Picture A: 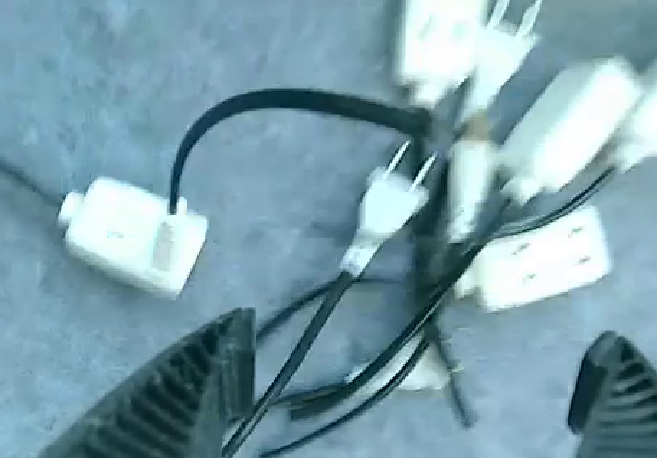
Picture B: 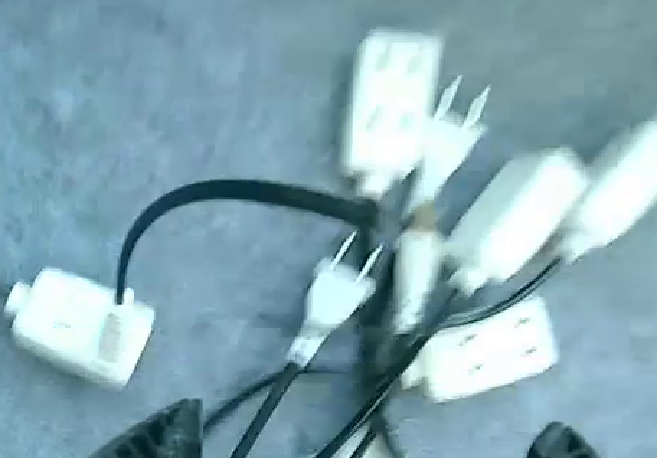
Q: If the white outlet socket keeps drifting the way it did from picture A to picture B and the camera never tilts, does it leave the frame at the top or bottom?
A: bottom
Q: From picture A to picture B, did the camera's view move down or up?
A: up
